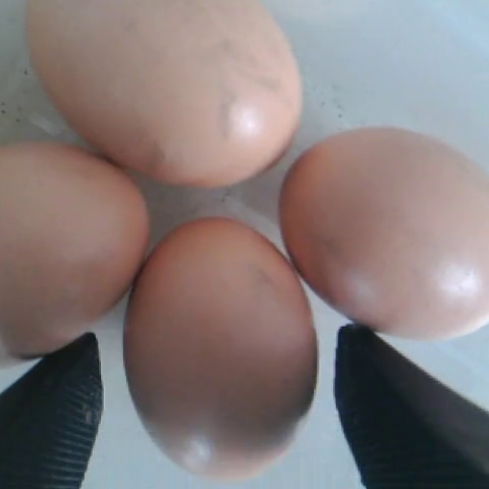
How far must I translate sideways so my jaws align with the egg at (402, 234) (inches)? It comes to 1.4 in right.
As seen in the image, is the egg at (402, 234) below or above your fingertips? In the image, the egg at (402, 234) is above the fingertips.
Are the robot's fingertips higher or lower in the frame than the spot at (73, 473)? The robot's fingertips are higher in the frame.
